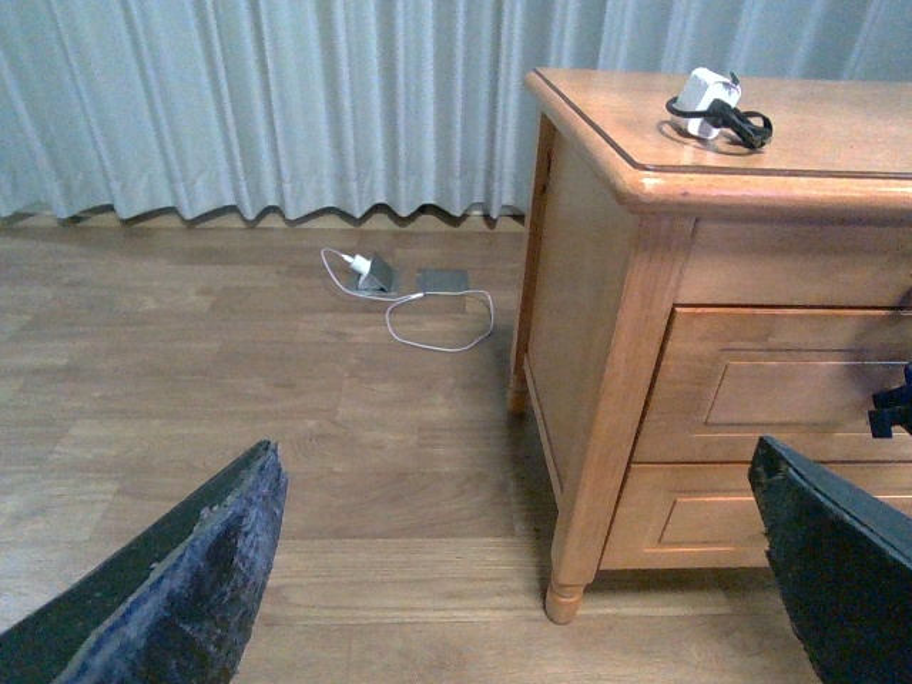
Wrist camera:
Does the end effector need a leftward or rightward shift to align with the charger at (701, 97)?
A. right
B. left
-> A
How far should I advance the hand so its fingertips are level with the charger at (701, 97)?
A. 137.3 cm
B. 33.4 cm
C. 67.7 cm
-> B
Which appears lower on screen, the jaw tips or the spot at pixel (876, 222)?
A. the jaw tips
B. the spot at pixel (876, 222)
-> A
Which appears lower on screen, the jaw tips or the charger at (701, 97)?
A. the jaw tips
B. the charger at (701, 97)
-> A
